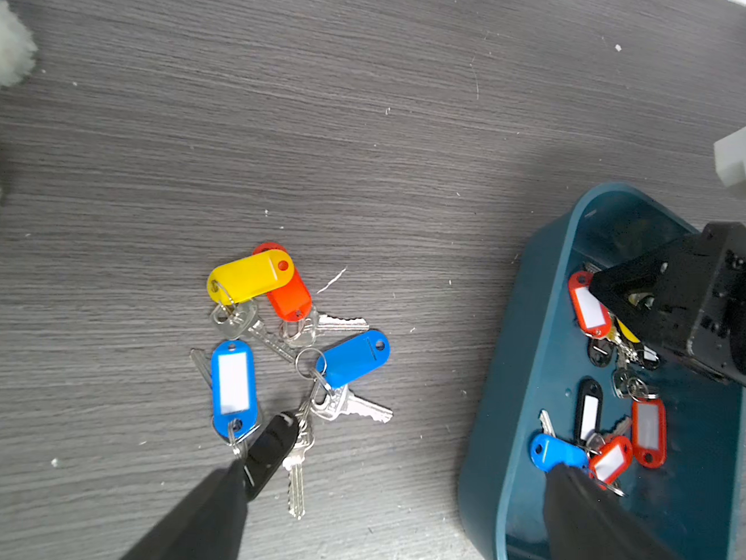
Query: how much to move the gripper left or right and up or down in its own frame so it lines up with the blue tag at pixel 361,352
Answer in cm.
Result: 1.5 cm to the left, 5.9 cm down.
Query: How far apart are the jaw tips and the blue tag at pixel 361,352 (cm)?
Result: 14.3 cm.
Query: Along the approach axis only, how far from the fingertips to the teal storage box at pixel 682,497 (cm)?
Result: 10.4 cm.
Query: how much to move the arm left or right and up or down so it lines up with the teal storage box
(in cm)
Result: 20.1 cm to the right, 15.4 cm down.
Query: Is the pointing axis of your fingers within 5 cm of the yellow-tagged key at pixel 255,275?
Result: No.
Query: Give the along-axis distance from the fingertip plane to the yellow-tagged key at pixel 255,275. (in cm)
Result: 13.4 cm.
